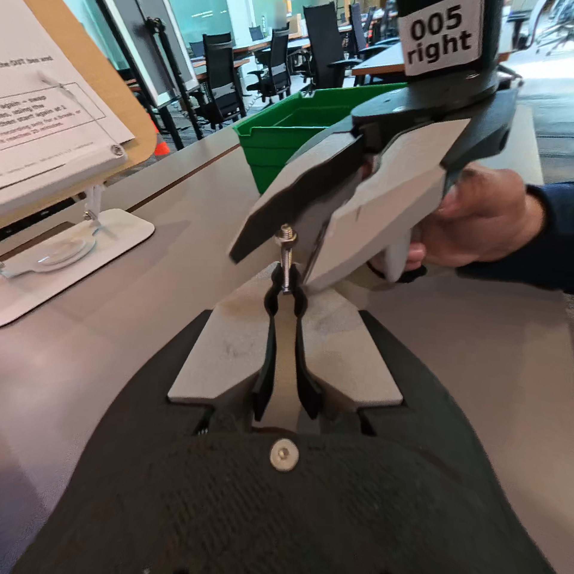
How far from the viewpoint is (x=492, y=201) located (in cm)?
13.0

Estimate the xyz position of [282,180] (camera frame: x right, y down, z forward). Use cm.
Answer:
(-0.2, -5.4, 12.1)

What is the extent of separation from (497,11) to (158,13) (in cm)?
97.0

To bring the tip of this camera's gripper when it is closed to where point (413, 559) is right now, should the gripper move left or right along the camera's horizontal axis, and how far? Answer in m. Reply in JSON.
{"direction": "right", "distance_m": 0.021}

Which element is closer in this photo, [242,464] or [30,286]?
[242,464]

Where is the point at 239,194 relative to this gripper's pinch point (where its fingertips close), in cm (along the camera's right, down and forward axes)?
(-8.3, -14.9, 27.2)

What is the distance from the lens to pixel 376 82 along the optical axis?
2082 millimetres

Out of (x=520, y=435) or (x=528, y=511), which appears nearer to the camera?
(x=528, y=511)

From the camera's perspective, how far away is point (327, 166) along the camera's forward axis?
12.4cm

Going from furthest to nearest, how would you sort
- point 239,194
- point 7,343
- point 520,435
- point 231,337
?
1. point 239,194
2. point 7,343
3. point 520,435
4. point 231,337

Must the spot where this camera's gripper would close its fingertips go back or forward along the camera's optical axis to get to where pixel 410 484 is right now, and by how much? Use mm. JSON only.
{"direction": "back", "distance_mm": 107}

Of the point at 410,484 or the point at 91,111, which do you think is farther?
the point at 91,111

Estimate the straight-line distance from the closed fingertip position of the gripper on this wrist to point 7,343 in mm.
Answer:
324

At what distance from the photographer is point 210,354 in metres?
0.08

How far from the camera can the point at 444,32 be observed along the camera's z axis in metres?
0.12

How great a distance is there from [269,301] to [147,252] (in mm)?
308

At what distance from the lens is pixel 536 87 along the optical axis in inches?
118.32

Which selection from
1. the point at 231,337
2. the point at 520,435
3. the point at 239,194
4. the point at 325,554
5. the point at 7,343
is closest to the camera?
the point at 325,554

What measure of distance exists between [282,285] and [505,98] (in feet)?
0.42

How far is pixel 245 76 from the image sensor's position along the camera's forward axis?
431.7 centimetres

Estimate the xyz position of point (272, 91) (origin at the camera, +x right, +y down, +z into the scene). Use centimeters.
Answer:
(-19.4, -267.6, 328.9)

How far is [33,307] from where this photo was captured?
286 mm

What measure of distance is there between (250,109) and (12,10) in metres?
4.52

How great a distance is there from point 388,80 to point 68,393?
2000mm

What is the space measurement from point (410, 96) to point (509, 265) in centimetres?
16.0

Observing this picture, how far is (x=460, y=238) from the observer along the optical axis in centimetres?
16.7

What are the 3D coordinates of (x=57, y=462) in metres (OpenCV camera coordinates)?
(-0.163, 0.125, 0.171)
